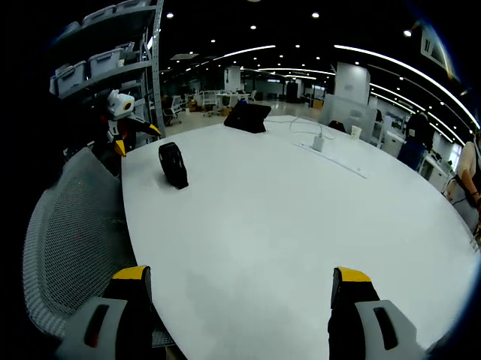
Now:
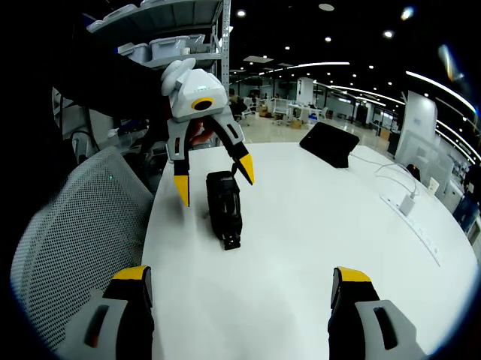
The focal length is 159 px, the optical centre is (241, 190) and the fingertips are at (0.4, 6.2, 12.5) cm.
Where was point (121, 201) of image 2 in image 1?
[99, 186]
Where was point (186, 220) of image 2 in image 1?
[149, 184]
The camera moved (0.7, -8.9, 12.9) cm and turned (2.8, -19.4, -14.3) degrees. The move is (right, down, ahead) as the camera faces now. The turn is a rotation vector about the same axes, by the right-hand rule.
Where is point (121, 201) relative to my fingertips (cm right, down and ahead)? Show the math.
In image 1: (99, 186)
Lens distortion: too large to triangulate
Depth ≈ 24.2 cm
Right of the camera ≈ -23.1 cm
Down from the camera ≈ 2.0 cm
From the fingertips = (right, down, depth) - fingertips = (-23.1, 2.0, 24.2) - (0.4, 6.2, 12.5) = (-23.5, -4.2, 11.7) cm
Would the fingertips close on that exact spot? no
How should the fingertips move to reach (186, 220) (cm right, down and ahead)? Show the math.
In image 1: (149, 184)
Lens distortion: too large to triangulate
Depth ≈ 26.9 cm
Right of the camera ≈ -9.8 cm
Down from the camera ≈ 5.3 cm
From the fingertips = (right, down, depth) - fingertips = (-9.8, 5.3, 26.9) - (0.4, 6.2, 12.5) = (-10.2, -0.9, 14.4) cm
Would the fingertips close on that exact spot? no
